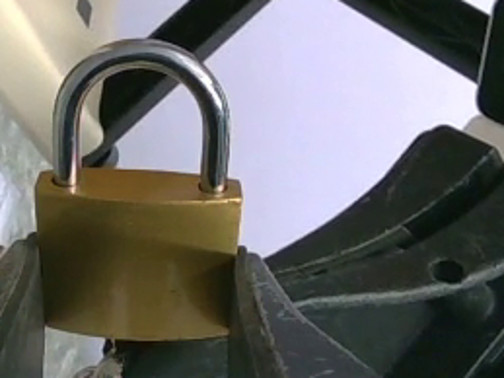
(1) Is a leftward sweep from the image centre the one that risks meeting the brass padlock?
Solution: yes
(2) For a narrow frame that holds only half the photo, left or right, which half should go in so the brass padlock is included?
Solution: left
